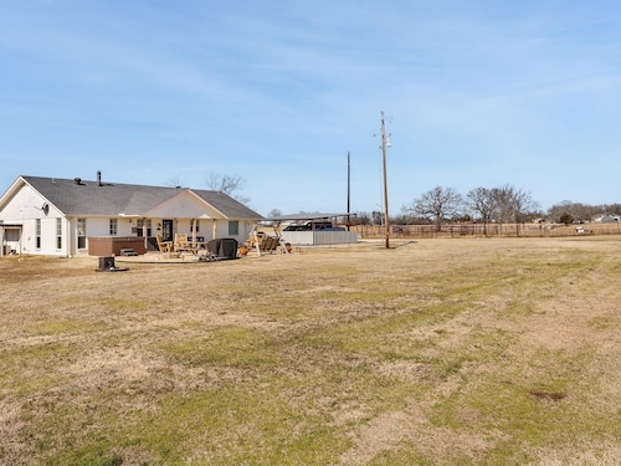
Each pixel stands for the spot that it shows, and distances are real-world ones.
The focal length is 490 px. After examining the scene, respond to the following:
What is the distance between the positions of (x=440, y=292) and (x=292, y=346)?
6.62 m

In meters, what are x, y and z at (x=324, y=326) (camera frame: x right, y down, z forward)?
(0.24, 1.65, 8.77)

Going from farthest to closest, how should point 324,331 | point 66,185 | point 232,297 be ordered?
point 66,185
point 232,297
point 324,331

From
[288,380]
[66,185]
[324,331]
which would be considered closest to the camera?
[288,380]

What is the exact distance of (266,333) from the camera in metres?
8.13

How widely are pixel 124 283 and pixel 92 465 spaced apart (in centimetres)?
1153

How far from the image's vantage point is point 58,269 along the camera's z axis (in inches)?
783

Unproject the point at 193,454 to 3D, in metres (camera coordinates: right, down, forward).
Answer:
(-0.94, 1.77, 3.92)

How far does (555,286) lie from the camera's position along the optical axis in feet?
47.4

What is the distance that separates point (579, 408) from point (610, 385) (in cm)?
103

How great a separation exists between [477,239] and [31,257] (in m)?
38.5

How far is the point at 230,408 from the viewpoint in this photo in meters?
4.89

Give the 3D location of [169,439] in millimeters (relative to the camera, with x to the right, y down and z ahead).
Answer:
(-1204, 1758, 4154)

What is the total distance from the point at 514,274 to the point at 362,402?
13801 mm

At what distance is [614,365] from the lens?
675 cm

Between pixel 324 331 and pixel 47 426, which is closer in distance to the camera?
pixel 47 426

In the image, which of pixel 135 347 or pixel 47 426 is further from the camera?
pixel 135 347

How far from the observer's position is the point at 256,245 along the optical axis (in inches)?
1125

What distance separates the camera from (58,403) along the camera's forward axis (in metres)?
4.89

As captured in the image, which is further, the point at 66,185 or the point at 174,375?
the point at 66,185

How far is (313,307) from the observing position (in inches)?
420

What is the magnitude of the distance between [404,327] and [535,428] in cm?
410

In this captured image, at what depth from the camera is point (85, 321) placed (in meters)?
8.94
